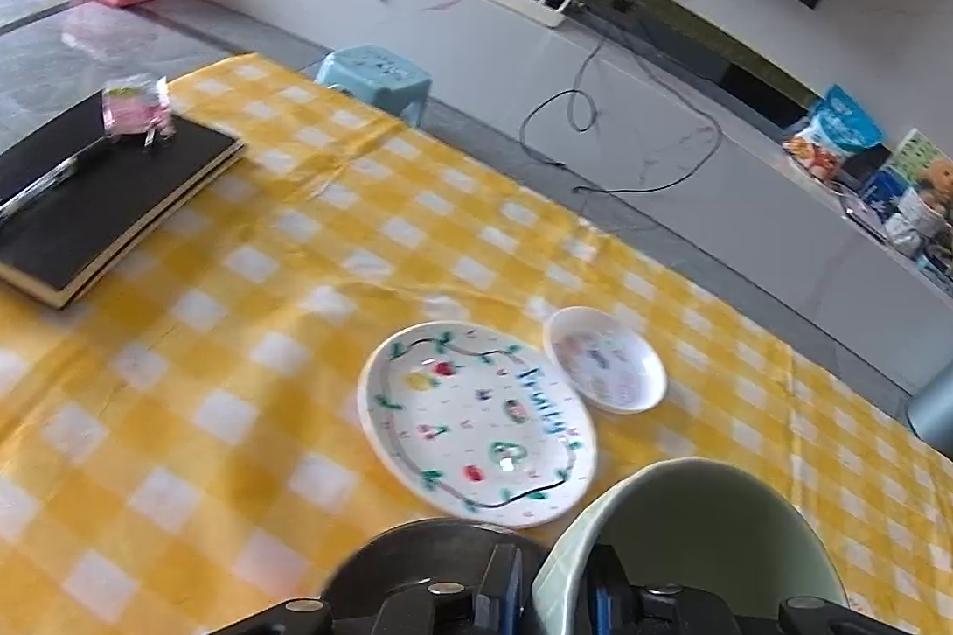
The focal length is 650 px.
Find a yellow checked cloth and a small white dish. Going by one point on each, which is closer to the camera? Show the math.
Yellow checked cloth: at (165, 416), depth: about 28.4 cm
Small white dish: at (603, 357), depth: about 47.2 cm
Compare the depths: 28.4 < 47.2
Closer: yellow checked cloth
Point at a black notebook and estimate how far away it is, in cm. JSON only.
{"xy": [86, 199], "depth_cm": 30.7}
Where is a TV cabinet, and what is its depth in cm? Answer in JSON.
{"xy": [646, 111], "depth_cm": 140.9}
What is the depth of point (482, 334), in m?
0.414
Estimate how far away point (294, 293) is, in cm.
37.7
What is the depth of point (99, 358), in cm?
28.1
